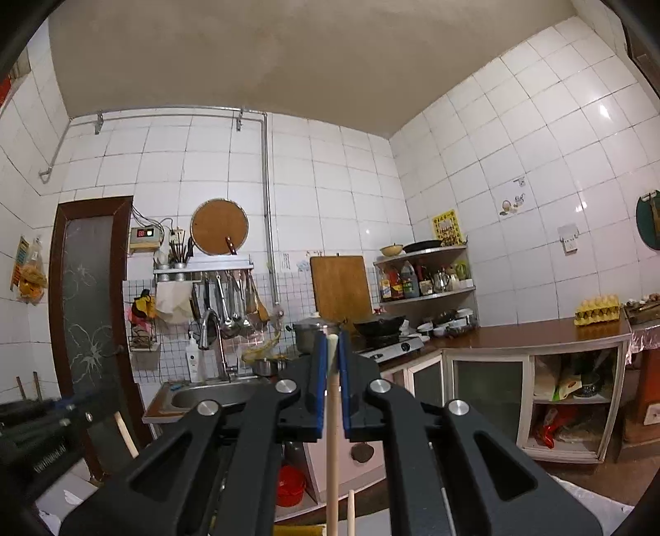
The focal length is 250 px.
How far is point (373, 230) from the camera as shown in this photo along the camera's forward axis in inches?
80.24

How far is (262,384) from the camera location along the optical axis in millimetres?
1117

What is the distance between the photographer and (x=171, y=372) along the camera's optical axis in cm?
114.6

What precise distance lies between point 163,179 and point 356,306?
62.61 inches

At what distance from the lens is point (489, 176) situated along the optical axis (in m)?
1.521

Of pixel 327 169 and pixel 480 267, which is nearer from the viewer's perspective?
pixel 480 267

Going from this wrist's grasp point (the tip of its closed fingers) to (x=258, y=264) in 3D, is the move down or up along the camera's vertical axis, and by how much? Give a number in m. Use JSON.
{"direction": "up", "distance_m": 0.076}

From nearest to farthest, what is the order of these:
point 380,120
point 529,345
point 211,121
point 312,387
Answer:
point 312,387 < point 529,345 < point 211,121 < point 380,120

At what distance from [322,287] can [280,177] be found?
843 mm

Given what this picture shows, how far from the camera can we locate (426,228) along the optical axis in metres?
2.120

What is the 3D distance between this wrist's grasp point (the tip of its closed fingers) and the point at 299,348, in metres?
1.170

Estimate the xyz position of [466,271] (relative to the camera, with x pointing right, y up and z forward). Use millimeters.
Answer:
(1030, -8, 1740)

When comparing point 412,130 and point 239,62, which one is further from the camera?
point 412,130

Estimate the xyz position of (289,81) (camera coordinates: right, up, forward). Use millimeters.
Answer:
(-315, 1423, 1507)

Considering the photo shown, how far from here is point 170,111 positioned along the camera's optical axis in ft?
4.514

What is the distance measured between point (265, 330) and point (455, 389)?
3.864 feet

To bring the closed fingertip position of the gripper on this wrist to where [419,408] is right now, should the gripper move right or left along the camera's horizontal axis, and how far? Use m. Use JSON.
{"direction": "right", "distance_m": 0.024}

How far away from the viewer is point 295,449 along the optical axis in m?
0.956

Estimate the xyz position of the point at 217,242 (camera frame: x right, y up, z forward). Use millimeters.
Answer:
(-681, 170, 1414)

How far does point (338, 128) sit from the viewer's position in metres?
2.123

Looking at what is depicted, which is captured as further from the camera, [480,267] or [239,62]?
[480,267]

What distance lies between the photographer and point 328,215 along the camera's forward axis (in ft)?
6.093

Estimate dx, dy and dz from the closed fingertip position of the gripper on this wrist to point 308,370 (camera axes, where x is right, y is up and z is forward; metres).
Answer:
(-0.009, 0.000, -0.042)

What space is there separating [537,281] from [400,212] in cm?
135.7

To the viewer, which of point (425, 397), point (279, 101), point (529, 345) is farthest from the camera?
point (279, 101)

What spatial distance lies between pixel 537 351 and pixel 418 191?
1.735m

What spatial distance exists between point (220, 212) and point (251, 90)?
1016 millimetres
